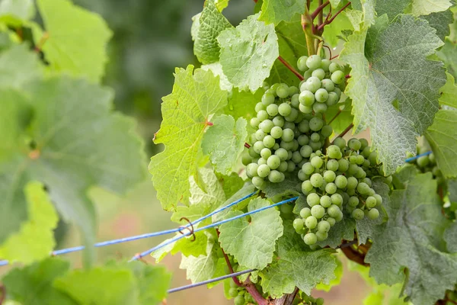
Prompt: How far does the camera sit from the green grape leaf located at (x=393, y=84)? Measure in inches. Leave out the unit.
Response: 32.5

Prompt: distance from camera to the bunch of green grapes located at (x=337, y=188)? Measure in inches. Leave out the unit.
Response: 32.1

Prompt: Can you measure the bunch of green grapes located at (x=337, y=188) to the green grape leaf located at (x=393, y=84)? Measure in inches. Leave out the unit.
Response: 4.8

